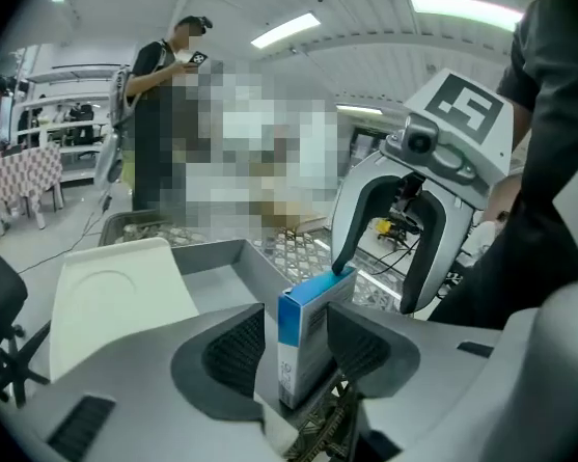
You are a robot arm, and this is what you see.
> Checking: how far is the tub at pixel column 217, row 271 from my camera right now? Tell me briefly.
25.4 cm from the camera.
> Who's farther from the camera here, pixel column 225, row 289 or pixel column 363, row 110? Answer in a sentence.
I'd go with pixel column 363, row 110.
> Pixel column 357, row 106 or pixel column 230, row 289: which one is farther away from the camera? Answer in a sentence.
My answer is pixel column 357, row 106.
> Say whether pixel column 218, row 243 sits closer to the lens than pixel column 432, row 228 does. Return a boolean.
false
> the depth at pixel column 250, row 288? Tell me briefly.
25.0 cm, roughly.
